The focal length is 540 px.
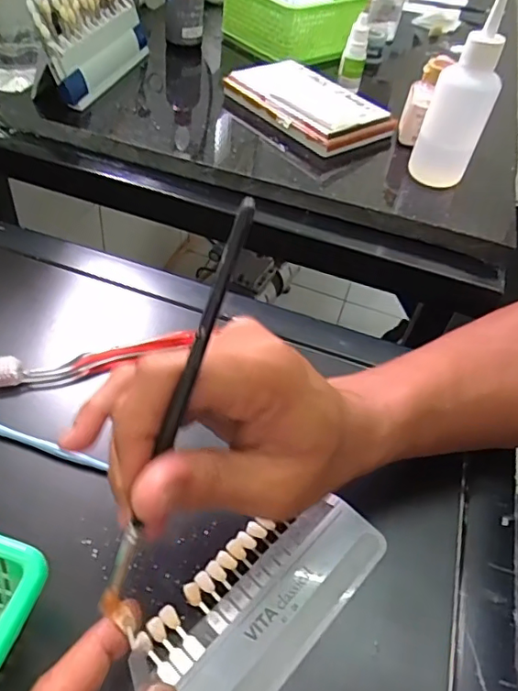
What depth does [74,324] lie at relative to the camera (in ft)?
1.693

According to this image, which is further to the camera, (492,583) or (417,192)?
(417,192)

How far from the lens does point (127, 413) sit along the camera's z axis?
0.194m

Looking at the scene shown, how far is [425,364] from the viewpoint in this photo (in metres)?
0.318

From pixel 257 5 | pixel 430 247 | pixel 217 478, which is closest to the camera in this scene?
pixel 217 478

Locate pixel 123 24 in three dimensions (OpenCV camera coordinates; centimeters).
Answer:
(-15.1, -35.7, 58.8)

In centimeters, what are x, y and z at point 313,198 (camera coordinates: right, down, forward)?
(4.5, -12.4, 45.6)

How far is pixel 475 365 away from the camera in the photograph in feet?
1.080

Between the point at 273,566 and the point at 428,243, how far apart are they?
0.941ft

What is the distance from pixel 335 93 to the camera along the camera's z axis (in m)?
0.545

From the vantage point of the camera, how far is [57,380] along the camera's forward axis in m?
0.376

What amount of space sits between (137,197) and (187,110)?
29.3 cm

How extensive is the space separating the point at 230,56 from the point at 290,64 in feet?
0.481

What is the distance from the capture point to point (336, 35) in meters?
0.630

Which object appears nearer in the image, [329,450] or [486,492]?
[329,450]

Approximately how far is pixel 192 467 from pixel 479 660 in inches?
8.13

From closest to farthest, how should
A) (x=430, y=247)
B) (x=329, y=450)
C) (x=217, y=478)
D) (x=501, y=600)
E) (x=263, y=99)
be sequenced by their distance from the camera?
(x=217, y=478)
(x=329, y=450)
(x=501, y=600)
(x=430, y=247)
(x=263, y=99)

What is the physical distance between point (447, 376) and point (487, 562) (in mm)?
115

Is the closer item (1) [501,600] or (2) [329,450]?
(2) [329,450]

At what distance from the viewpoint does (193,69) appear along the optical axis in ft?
2.114

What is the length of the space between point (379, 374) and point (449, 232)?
186 mm

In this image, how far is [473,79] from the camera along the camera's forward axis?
16.46 inches

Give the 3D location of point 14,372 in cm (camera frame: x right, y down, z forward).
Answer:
(-17.0, 1.9, 36.5)
